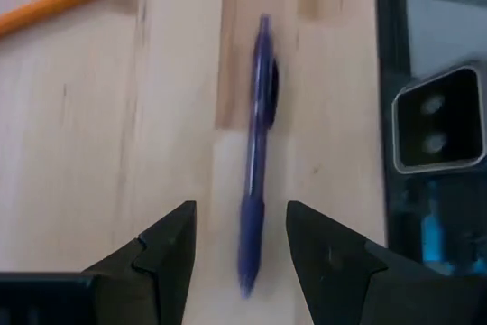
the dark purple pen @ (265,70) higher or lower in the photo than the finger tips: Higher
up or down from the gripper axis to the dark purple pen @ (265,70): Up
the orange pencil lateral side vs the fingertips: Left
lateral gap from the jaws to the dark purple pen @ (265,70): Right 13 millimetres
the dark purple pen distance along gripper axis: 63 millimetres
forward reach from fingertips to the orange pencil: 58 millimetres
